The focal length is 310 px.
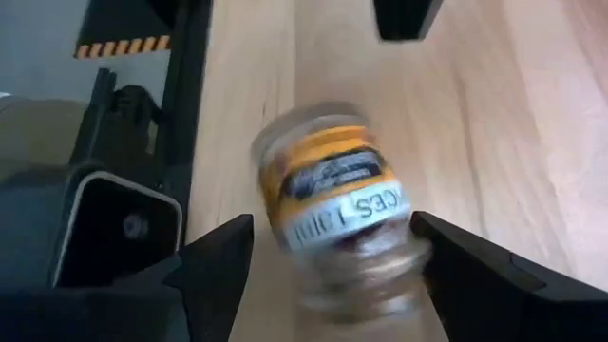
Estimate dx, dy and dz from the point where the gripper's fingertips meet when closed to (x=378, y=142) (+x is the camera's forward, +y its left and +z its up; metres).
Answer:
(0.008, -0.017, 0.030)

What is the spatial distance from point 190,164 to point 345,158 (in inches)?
2.86

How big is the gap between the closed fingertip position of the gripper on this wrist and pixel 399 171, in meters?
0.031

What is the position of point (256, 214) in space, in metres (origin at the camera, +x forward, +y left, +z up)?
(0.115, 0.019, -0.016)

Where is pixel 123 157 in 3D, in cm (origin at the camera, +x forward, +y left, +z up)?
(11.1, 6.6, 0.6)

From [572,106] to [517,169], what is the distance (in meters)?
0.033

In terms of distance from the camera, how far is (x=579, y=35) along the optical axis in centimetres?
12.0

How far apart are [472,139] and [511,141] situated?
1.3 cm

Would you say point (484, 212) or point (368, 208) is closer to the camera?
point (368, 208)

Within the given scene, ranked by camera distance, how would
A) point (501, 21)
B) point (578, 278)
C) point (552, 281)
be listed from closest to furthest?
point (552, 281) → point (578, 278) → point (501, 21)

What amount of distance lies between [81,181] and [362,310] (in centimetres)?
7.8

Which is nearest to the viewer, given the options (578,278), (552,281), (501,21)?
(552,281)

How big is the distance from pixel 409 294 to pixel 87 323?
69mm

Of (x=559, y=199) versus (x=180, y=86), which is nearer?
(x=559, y=199)

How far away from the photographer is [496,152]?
0.110 metres

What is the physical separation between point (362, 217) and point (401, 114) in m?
0.062

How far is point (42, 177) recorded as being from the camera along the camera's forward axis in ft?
0.246

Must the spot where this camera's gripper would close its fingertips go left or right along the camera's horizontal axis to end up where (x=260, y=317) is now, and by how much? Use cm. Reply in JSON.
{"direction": "left", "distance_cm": 2.6}

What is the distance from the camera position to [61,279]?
0.234ft

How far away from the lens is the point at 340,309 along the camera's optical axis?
0.076 meters

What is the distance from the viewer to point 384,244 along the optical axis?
74mm

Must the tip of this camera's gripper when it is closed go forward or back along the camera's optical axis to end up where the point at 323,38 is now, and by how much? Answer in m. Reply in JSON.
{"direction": "forward", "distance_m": 0.027}

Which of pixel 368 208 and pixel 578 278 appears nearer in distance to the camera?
pixel 368 208

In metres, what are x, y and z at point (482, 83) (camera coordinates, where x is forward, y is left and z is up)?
(0.119, -0.069, 0.035)

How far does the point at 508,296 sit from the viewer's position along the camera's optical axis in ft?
0.206

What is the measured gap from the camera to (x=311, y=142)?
7.9cm

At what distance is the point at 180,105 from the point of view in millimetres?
133
